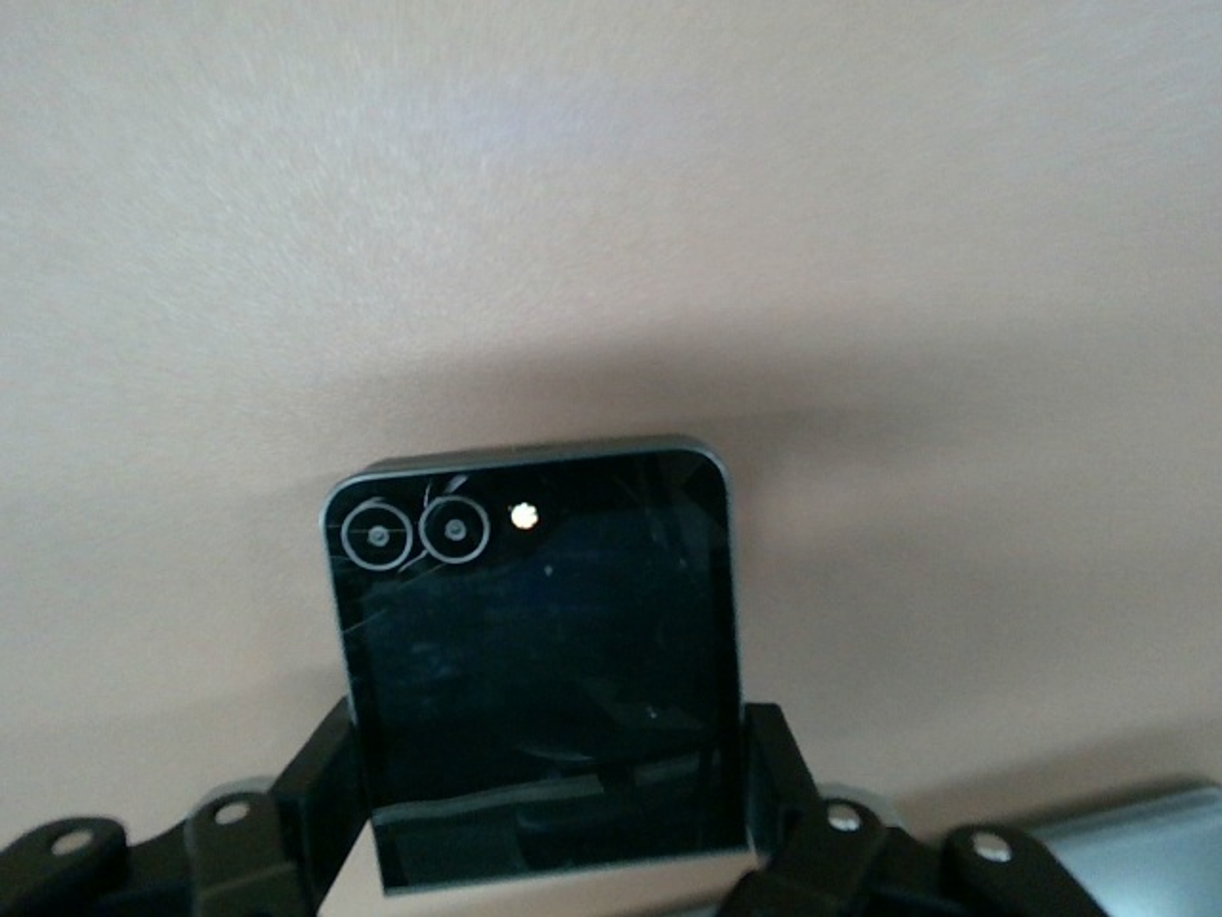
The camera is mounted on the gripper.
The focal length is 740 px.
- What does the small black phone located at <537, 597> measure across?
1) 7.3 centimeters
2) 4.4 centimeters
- 1
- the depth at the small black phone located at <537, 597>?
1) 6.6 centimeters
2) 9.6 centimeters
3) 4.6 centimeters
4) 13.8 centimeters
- 4
